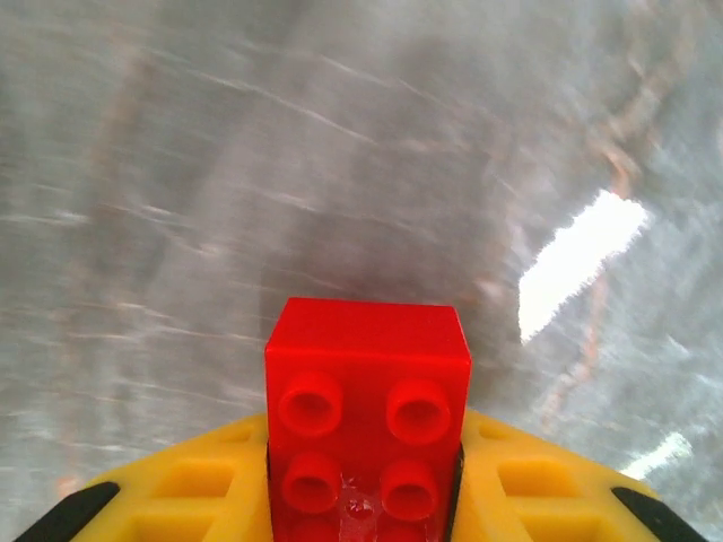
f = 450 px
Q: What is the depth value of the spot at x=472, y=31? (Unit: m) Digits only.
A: 0.076
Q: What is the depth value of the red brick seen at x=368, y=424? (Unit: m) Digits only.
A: 0.069
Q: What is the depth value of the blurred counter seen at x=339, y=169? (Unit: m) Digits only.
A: 0.086
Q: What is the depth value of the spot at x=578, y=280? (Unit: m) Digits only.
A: 0.088
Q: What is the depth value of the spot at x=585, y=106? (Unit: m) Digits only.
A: 0.078
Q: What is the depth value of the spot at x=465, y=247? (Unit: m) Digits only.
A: 0.089
